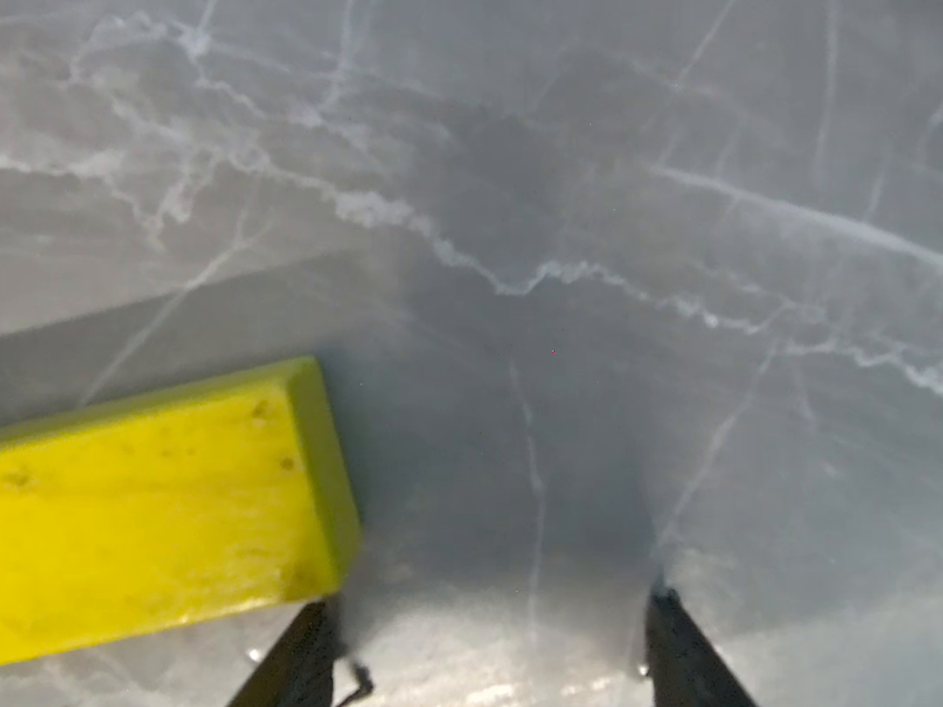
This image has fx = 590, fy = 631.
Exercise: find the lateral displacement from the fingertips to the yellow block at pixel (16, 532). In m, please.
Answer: I'd say 0.067 meters to the left.
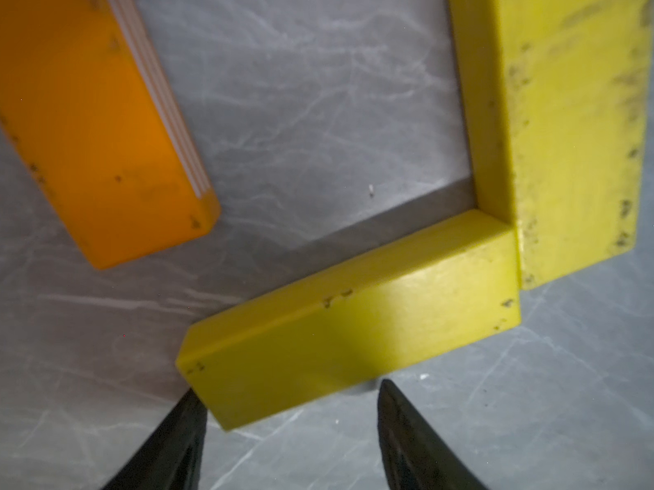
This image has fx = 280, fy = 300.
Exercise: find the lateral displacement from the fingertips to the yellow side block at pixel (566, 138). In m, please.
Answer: I'd say 0.057 meters to the right.
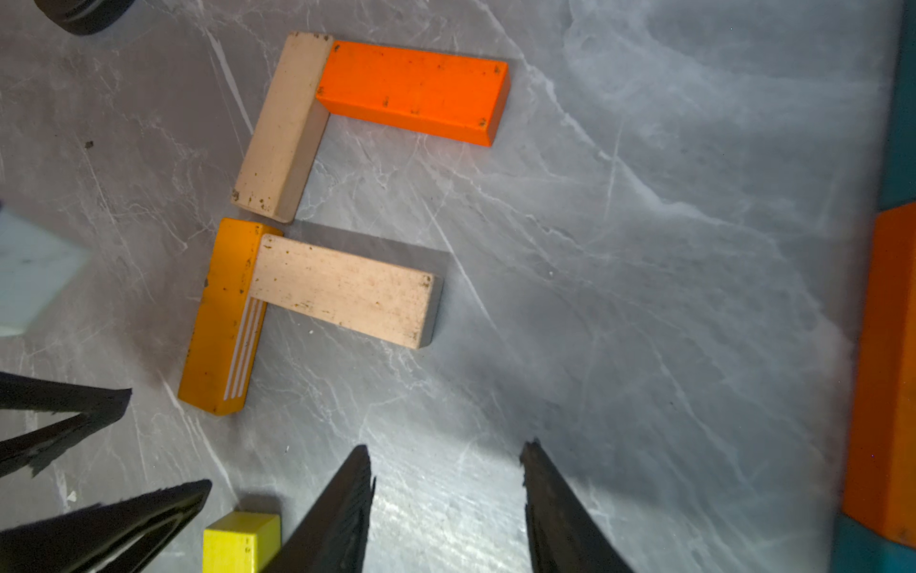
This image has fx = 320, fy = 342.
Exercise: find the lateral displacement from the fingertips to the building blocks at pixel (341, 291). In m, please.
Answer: I'd say 0.047 meters to the left.
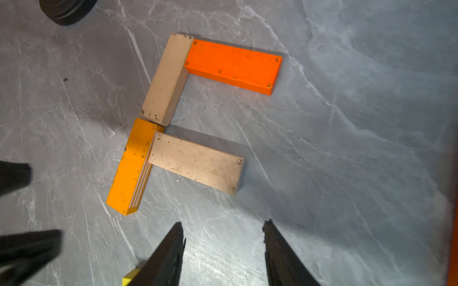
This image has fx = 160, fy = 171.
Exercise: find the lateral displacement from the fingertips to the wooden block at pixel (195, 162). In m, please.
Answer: I'd say 0.026 meters to the left.
